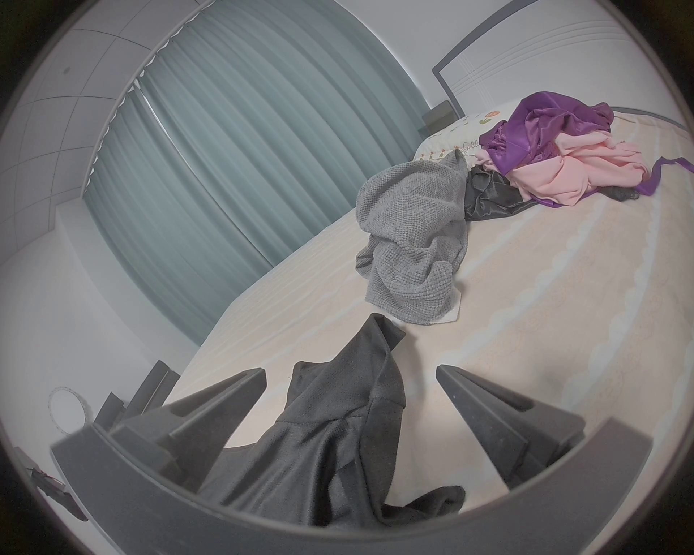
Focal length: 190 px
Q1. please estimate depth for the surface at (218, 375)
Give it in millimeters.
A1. 372

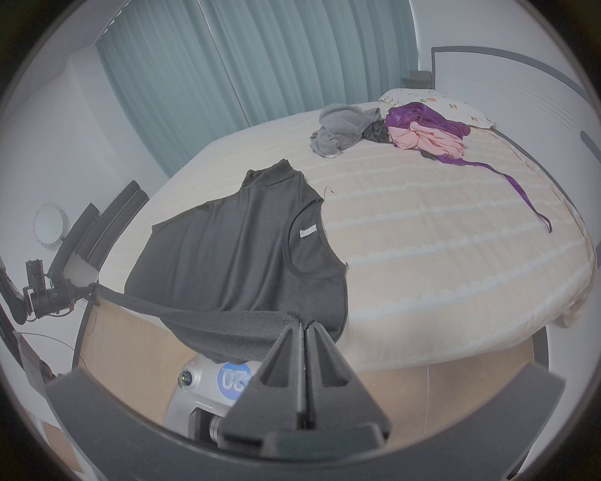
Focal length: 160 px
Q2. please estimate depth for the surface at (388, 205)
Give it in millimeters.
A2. 280

